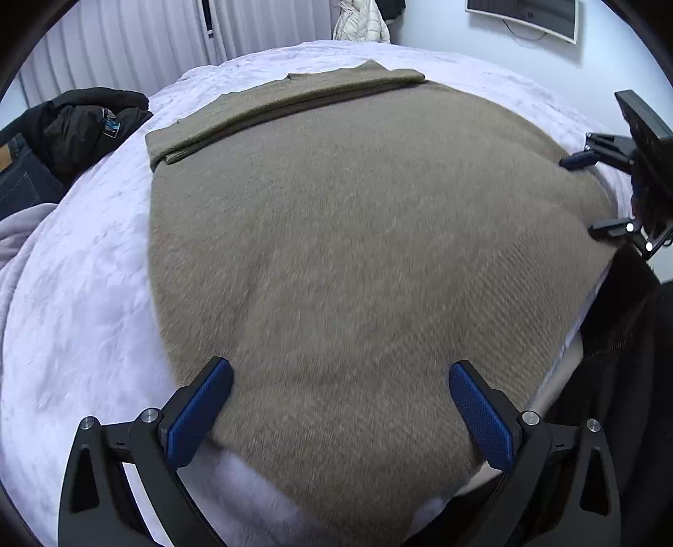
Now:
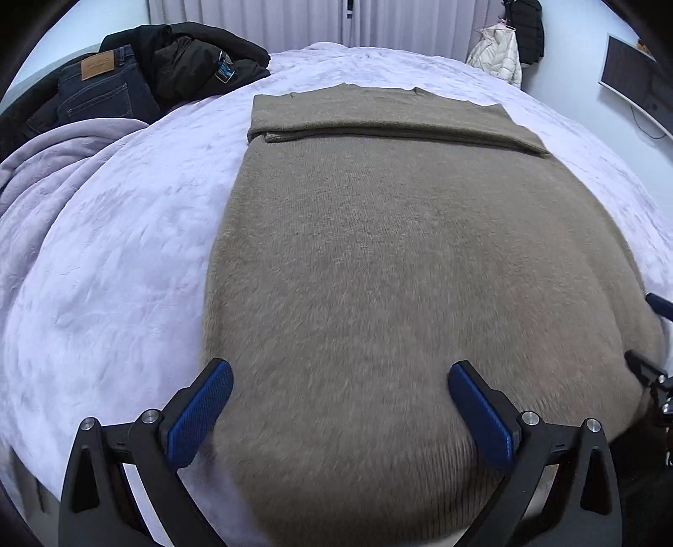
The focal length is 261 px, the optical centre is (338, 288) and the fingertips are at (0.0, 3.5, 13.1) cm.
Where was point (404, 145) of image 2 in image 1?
[290, 119]
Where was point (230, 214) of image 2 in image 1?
[153, 228]
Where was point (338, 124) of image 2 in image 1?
[226, 122]
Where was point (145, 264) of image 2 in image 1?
[96, 305]
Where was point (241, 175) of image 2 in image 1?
[153, 198]
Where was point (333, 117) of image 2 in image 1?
[221, 120]
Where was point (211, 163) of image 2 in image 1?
[126, 203]
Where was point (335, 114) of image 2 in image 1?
[221, 118]
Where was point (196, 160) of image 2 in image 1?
[112, 208]
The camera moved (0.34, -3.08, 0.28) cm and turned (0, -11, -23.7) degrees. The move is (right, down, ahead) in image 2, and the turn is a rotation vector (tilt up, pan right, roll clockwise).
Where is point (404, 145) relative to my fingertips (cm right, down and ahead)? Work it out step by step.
Match in image 1: (290, 119)
Lens distortion: too large to triangulate
Depth by eye: about 23.1 cm
Right of the camera: about 6.8 cm
Down from the camera: about -14.5 cm
Offset = (right, down, depth) - fingertips = (6.8, -14.5, 23.1) - (0.0, 3.5, 13.1) = (6.8, -18.0, 10.0) cm
Between the fingers? no
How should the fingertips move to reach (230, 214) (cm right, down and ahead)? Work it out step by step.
Match in image 1: (153, 228)
Lens distortion: too large to triangulate
Depth by eye: about 16.1 cm
Right of the camera: about -7.3 cm
Down from the camera: about -5.0 cm
Offset = (right, down, depth) - fingertips = (-7.3, -5.0, 16.1) - (0.0, 3.5, 13.1) = (-7.3, -8.5, 3.0) cm
Between the fingers? no
